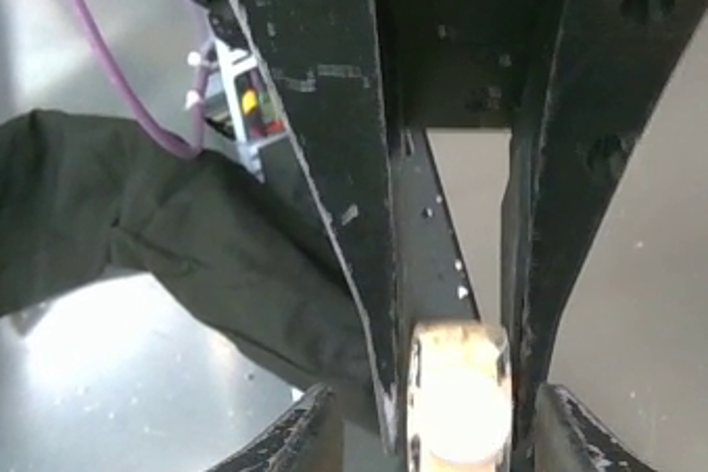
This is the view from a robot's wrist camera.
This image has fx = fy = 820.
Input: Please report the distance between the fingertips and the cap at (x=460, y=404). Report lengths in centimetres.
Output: 0.8 cm
